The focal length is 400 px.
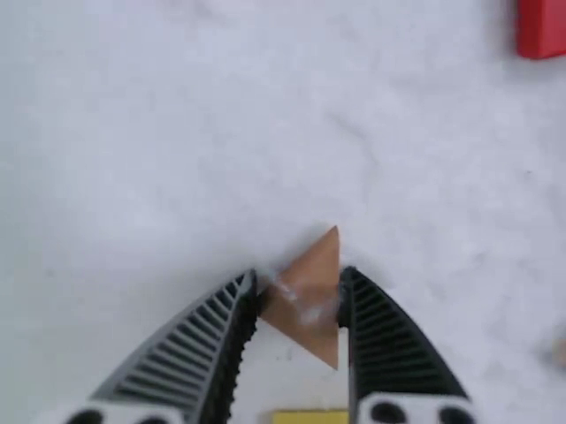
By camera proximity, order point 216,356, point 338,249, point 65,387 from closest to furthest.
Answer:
point 216,356 → point 338,249 → point 65,387

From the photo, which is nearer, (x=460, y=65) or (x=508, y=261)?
(x=460, y=65)

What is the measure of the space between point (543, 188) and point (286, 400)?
110 mm

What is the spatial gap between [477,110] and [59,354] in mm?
149

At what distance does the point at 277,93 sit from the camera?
99mm

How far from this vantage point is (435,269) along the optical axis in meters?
0.124

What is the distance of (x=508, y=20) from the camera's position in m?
0.091

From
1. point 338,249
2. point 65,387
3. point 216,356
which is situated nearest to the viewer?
point 216,356

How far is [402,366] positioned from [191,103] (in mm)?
80

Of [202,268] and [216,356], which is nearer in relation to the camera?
[216,356]

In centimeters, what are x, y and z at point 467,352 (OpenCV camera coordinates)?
(6.4, 4.8, 13.8)

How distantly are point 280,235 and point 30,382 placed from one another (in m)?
0.105

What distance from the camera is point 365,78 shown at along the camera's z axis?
0.095 metres

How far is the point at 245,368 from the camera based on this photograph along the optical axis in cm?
14.0

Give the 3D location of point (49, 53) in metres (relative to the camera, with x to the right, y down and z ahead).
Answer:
(-0.055, -0.038, 0.095)

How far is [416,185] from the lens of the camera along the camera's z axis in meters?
0.110

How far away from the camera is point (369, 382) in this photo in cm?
8.7

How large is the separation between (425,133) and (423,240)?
0.034 meters

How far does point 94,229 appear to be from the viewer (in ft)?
0.382

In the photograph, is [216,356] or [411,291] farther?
[411,291]

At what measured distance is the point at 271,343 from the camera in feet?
0.446

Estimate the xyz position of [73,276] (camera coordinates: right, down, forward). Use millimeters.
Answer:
(-64, 20, 124)
